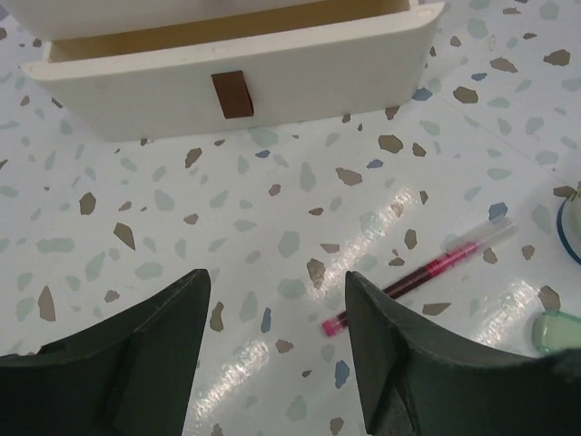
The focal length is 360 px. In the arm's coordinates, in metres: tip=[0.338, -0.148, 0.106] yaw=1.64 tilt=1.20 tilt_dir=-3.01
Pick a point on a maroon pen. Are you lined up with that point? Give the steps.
Maroon pen: pixel (436, 269)
Going straight down, the gripper lands at: (304, 305)
Gap right in the image: about 0.086 m
Gap up in the image: about 0.020 m
Image right, in the arm's axes = (cos(yaw), sin(yaw)) = (cos(1.64), sin(1.64)) = (-0.069, 0.998)
Image up, in the arm's axes = (-sin(yaw), cos(yaw)) = (-0.998, -0.069)
Move = gap right * image right + gap up * image up = 0.086 * (-0.069, 0.998) + 0.020 * (-0.998, -0.069) = (-0.026, 0.084) m
New position = tip + move = (0.338, -0.148) + (-0.026, 0.084) = (0.312, -0.064) m
Distance to move = sqrt((-0.026)^2 + 0.084^2) = 0.088 m
Lined up (within 0.02 m)? 0.088 >= 0.02, so no
